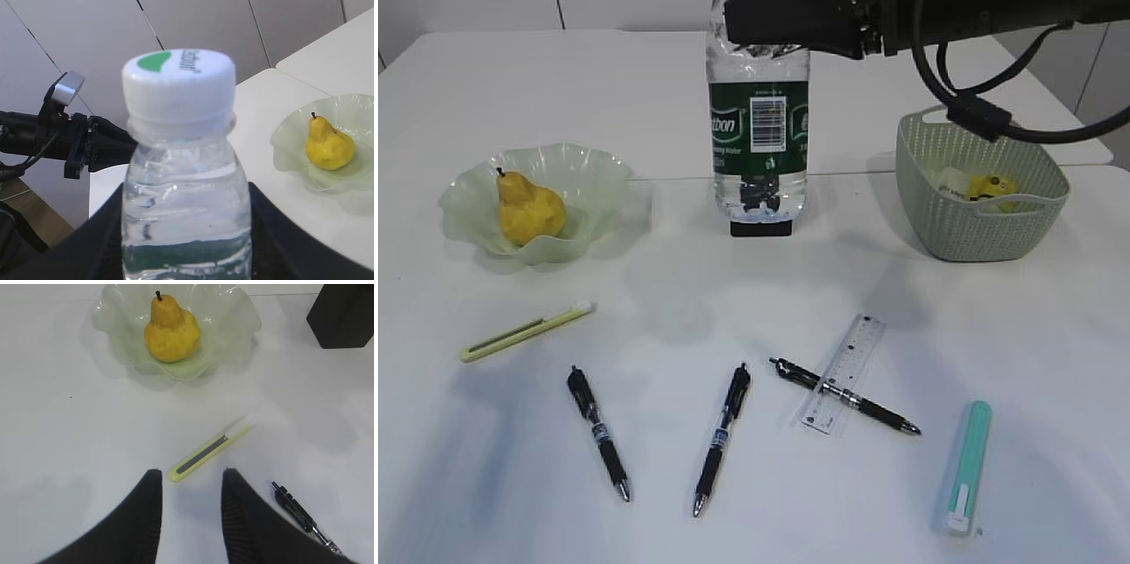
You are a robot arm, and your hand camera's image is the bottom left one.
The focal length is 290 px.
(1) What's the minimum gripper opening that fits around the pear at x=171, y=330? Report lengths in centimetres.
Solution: Close to 6.9 centimetres.
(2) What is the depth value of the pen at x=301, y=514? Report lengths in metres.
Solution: Estimated at 0.293 metres.
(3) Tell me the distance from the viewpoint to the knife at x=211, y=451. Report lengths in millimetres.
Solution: 325 millimetres or so.
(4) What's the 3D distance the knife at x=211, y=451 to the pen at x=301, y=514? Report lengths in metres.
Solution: 0.111 metres or so.
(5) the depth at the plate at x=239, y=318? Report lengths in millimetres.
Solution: The plate at x=239, y=318 sits about 404 millimetres away.
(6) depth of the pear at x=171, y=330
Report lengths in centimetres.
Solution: It's roughly 35.3 centimetres from the lens.
